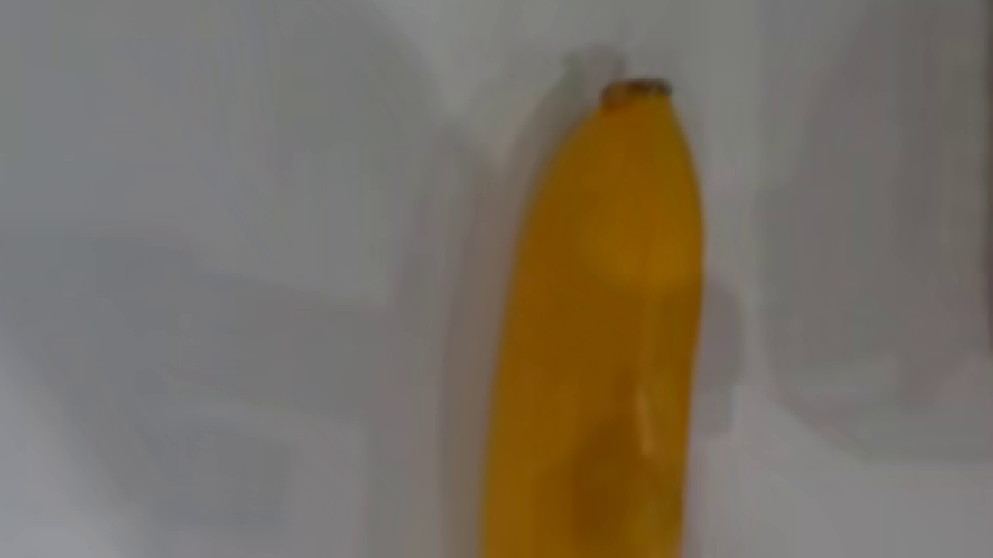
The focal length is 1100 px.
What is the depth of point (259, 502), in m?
0.21
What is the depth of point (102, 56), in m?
0.20
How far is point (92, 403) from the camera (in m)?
0.20
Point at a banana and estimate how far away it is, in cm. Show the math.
Pixel: (600, 336)
Opposite edges: (506, 313), (697, 330)
Apparent size = √((697 − 506)² + (330 − 313)²) = 192 px
Actual size ≈ 3.7 cm
Distance from the camera = focal length × actual size / apparent size = 1100 × 3.7 / 192 = 21.2 cm
